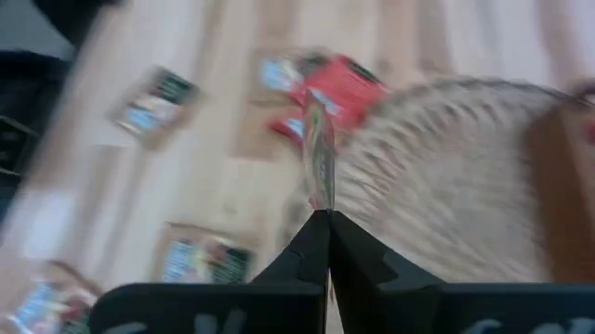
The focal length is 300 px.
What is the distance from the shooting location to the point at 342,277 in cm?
8.2

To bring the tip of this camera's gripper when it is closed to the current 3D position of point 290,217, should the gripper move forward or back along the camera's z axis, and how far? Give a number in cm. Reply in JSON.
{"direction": "forward", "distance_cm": 14.6}

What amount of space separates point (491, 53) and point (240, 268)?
32.9cm

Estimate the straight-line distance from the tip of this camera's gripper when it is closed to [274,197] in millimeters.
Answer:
158

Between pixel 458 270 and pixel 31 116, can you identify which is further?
pixel 31 116

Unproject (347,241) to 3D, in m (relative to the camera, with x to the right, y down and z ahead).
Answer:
(0.013, 0.019, 0.079)

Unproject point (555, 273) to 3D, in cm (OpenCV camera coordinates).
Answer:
(19.6, 7.9, 22.6)

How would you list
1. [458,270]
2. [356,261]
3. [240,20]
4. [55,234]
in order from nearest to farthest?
[356,261] < [458,270] < [55,234] < [240,20]

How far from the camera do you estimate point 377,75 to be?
308 mm

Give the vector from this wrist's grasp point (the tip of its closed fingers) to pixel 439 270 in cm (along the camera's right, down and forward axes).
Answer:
(9.9, 6.0, 12.3)

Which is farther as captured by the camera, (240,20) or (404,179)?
(240,20)

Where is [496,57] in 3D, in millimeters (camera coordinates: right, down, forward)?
(208, -117, 311)

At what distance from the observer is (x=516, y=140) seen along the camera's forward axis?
27.1cm

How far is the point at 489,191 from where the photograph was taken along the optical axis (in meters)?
0.254

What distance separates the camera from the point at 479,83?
0.968 ft

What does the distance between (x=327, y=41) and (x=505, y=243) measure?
0.256m

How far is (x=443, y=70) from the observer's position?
307 mm

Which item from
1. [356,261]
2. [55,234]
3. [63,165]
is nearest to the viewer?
[356,261]

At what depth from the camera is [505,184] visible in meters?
0.256

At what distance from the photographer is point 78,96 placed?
1.024 feet

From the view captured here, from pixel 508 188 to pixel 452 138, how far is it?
0.062m

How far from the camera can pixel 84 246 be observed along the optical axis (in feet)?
0.829

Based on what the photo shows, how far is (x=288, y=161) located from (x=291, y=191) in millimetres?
29

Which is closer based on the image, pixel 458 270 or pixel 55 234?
pixel 458 270

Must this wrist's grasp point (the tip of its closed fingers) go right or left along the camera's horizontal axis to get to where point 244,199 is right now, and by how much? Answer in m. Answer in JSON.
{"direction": "left", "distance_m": 0.058}

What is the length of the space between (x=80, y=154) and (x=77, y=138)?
0.061ft

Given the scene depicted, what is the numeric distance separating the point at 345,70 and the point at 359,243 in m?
0.254
